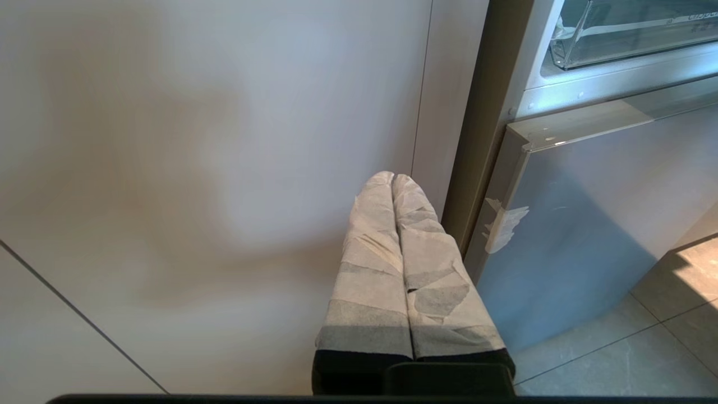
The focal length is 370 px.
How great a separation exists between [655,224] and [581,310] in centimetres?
34.4

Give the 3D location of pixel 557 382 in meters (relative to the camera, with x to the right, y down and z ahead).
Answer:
(0.525, 0.469, 0.967)

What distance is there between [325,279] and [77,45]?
41.5cm

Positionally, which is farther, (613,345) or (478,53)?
(613,345)

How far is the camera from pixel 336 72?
34.5cm

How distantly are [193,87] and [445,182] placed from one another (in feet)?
1.144

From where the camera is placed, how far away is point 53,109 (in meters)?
0.278

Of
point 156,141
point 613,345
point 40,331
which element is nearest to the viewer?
point 156,141

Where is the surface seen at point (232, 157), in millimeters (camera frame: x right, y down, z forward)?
(-128, -49, 365)

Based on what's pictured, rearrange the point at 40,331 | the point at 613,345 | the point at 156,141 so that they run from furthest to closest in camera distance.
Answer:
the point at 613,345
the point at 40,331
the point at 156,141

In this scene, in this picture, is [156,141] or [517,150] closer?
[156,141]

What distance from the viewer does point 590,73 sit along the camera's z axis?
1.502 feet

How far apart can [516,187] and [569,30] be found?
0.598 ft

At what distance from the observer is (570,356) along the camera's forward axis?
1.016 m

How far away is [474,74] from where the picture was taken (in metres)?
0.442

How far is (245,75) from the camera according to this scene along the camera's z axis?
0.315 metres

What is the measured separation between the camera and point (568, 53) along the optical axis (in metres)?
0.423

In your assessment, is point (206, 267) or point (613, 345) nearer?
point (206, 267)

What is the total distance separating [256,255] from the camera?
0.476 meters

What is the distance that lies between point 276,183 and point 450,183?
0.939 ft

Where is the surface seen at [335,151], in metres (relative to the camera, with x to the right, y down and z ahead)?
(-0.028, -0.061, 0.408)

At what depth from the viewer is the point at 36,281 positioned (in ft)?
1.229

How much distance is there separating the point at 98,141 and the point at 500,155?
0.427 meters
